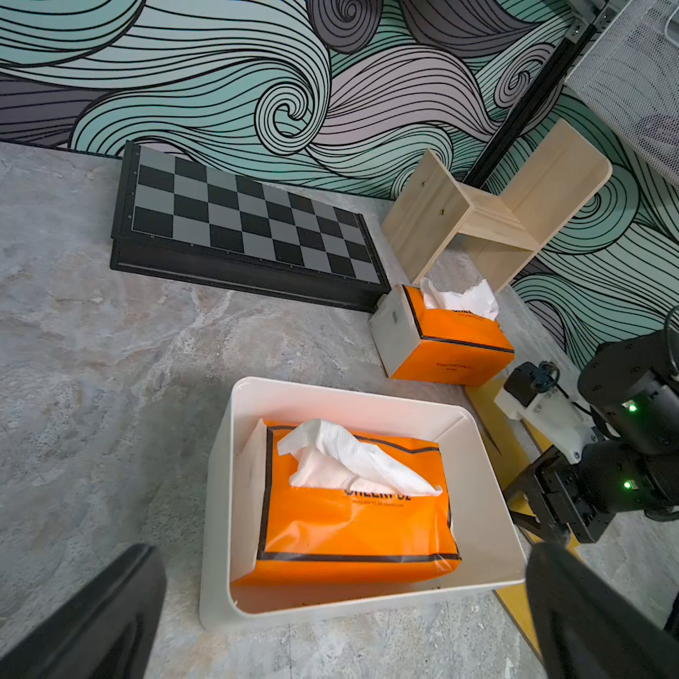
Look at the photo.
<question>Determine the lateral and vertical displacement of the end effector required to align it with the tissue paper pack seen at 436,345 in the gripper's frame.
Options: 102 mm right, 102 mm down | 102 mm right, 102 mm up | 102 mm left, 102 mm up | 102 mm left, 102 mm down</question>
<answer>102 mm right, 102 mm down</answer>
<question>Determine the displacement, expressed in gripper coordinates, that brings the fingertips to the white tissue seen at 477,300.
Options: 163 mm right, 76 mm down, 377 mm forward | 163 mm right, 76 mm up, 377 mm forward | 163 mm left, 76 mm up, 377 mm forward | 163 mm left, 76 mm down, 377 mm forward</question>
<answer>163 mm right, 76 mm down, 377 mm forward</answer>
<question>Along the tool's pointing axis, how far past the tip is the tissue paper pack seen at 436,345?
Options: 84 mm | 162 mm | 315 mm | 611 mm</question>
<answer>315 mm</answer>
